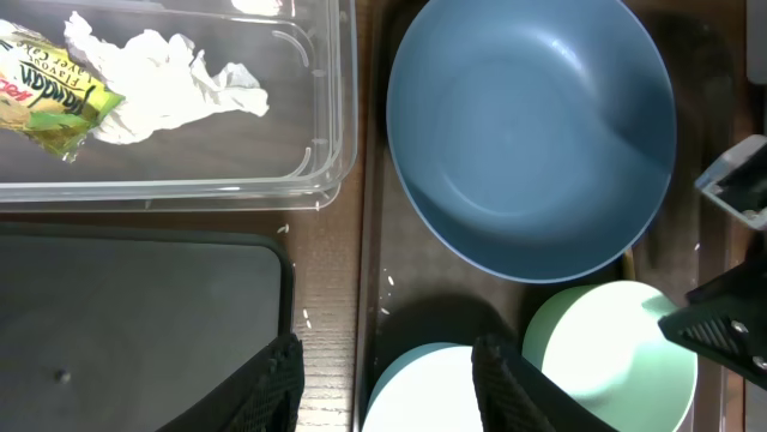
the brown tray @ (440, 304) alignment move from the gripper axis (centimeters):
right by 3.9, then down by 10.8
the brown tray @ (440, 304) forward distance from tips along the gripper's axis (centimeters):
15.4
